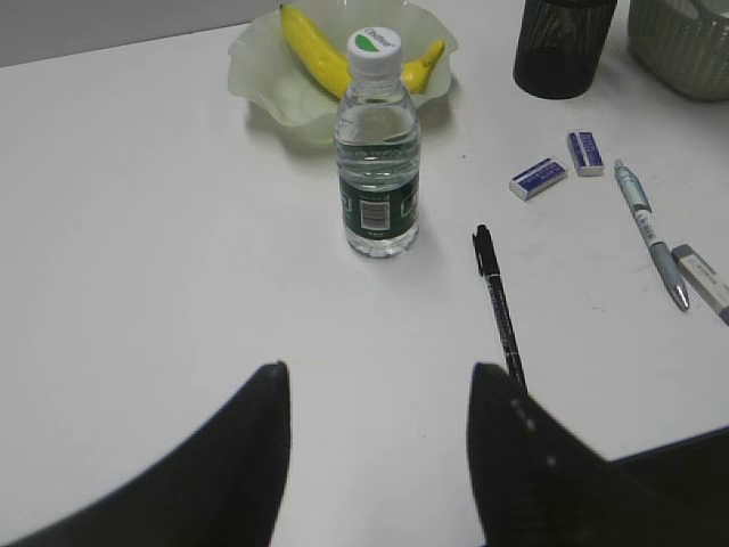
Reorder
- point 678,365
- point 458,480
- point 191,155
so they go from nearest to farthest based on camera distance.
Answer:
point 458,480 → point 678,365 → point 191,155

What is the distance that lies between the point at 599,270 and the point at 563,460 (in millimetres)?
369

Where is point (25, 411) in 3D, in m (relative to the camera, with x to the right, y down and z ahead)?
(-0.224, 0.106, 0.373)

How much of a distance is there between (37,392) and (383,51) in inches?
12.51

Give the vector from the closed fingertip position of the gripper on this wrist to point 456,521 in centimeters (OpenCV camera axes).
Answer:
(4.9, 11.6, 19.8)

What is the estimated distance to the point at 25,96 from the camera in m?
0.598

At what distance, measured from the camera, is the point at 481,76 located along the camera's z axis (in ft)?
1.896

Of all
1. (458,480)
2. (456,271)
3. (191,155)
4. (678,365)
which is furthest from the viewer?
(191,155)

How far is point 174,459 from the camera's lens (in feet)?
0.264

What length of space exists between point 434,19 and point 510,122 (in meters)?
0.127

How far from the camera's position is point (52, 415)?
1.218ft

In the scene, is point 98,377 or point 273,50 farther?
point 273,50

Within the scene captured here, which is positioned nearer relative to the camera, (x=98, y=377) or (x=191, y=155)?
(x=98, y=377)

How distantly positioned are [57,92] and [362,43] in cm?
43.4

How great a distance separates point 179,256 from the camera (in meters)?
0.449

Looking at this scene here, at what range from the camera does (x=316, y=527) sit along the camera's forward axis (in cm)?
31.9

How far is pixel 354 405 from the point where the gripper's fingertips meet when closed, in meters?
0.251

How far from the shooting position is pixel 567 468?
7.9 cm

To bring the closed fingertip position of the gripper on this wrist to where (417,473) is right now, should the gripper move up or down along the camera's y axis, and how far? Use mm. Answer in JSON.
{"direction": "down", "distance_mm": 97}

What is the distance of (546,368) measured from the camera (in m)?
0.372

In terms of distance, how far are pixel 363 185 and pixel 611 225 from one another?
0.688ft

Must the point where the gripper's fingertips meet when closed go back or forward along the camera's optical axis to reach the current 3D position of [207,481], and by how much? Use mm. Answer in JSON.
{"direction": "back", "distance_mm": 45}

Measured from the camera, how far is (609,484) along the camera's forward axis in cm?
7.5

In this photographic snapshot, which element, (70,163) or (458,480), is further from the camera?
(70,163)

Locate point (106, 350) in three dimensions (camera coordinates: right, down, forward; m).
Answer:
(-0.183, 0.070, 0.399)

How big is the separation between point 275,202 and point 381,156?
154mm

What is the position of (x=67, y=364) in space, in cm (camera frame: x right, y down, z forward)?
(-20.7, 7.8, 39.4)
